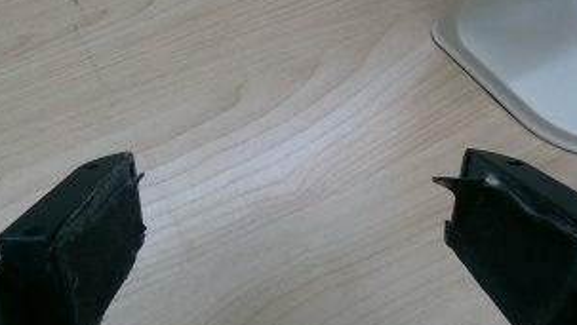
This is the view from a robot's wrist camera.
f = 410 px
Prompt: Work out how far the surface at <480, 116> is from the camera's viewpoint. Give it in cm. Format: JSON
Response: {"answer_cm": 23.7}

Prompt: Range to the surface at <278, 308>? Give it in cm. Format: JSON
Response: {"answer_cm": 17.3}

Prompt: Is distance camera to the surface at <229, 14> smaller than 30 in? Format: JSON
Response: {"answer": true}

